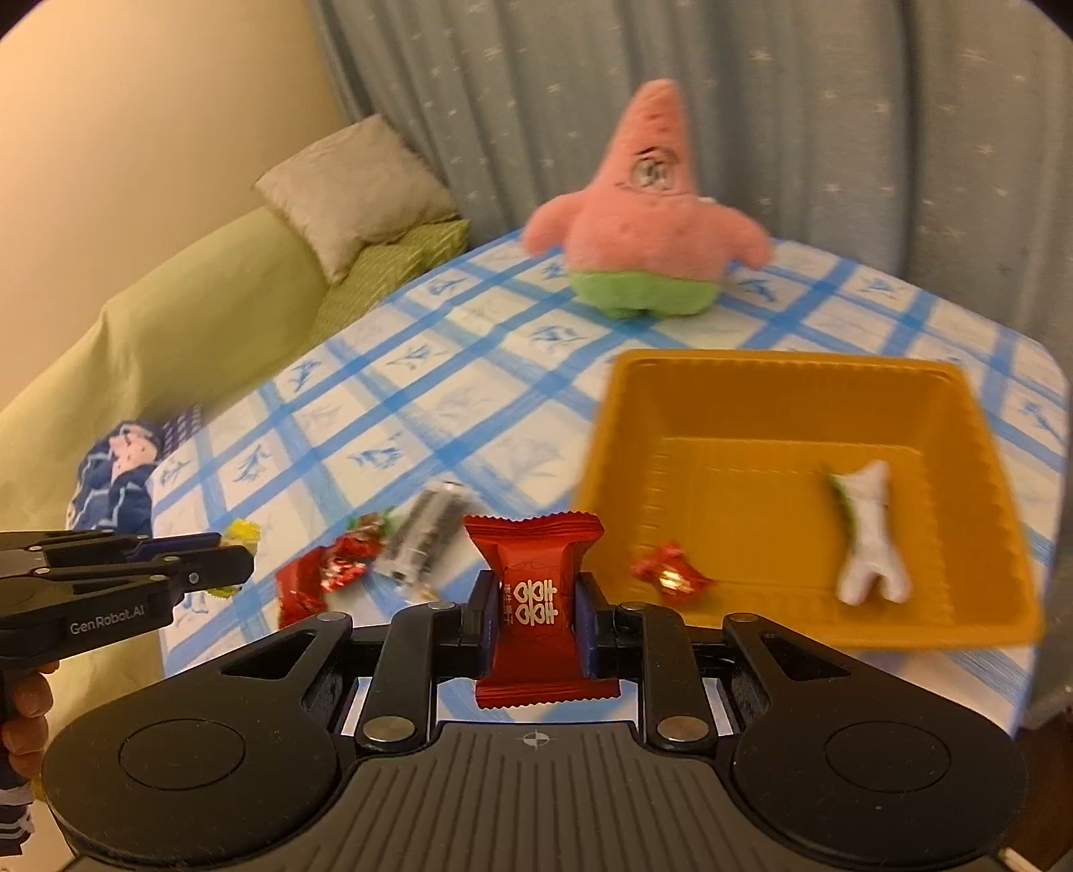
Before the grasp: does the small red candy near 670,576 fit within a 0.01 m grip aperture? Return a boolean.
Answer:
false
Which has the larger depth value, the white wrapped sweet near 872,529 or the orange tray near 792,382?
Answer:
the orange tray
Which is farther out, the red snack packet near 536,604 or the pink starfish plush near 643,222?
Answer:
the pink starfish plush
